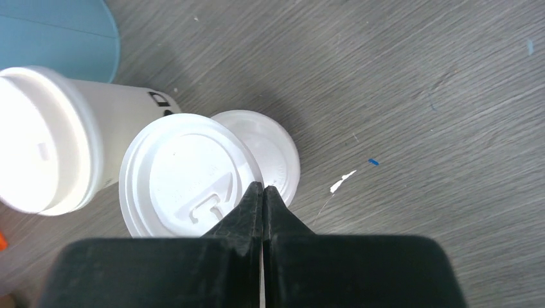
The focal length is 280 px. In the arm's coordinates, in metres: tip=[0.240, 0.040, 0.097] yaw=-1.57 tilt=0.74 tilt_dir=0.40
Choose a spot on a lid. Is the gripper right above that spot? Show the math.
Lid: at (189, 169)
Spot straight below the gripper: (294, 165)
Gap right in the image: about -0.045 m
Gap up in the image: about 0.009 m
Image right, in the arm's axes = (cos(yaw), sin(yaw)) = (cos(-1.57), sin(-1.57)) = (0.001, -1.000)
Image up, in the arm's axes = (-sin(yaw), cos(yaw)) = (1.000, 0.001)
Move = gap right * image right + gap up * image up = -0.045 * (0.001, -1.000) + 0.009 * (1.000, 0.001) = (0.009, 0.045) m
Goal = tip + move = (0.240, 0.040) + (0.009, 0.045) = (0.249, 0.085) m
Distance to move = sqrt(0.009^2 + 0.045^2) = 0.046 m
Lined up (within 0.02 m)? 0.046 >= 0.02, so no
